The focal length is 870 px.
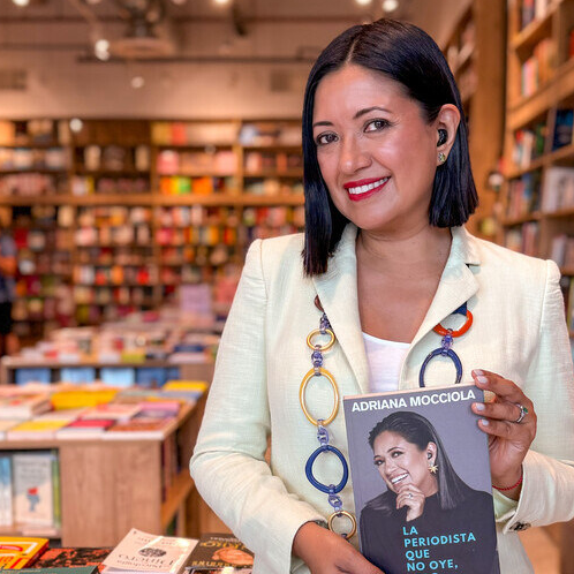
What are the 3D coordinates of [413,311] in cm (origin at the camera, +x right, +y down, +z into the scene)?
(20, 4, 135)

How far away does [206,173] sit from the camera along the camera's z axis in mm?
12528

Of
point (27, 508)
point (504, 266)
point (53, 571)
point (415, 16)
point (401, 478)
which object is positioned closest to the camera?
point (401, 478)

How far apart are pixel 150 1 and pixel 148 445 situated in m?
8.77

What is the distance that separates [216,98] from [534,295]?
11577 mm

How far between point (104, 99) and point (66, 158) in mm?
976

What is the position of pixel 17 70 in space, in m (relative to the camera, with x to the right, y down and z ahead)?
(-3.72, -2.98, 12.52)

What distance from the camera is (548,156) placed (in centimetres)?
530

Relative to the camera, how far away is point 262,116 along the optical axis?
12.4 m

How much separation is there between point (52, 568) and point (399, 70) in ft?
4.03

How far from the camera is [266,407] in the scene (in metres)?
1.35

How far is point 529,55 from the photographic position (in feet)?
20.8

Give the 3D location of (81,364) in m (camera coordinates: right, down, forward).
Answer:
(-1.34, 0.51, 5.76)

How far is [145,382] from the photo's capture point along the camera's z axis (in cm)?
575

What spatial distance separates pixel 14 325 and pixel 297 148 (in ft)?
14.9

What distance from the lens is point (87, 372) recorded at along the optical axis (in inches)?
228

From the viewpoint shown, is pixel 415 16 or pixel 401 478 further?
pixel 415 16

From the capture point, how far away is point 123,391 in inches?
162

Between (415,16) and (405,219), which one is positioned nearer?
(405,219)

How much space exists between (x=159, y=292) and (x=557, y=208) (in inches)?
318

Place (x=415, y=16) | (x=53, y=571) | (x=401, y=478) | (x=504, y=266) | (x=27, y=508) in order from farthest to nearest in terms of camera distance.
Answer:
(x=415, y=16), (x=27, y=508), (x=53, y=571), (x=504, y=266), (x=401, y=478)

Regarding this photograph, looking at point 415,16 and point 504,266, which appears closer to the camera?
point 504,266

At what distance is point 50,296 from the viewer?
1255 centimetres
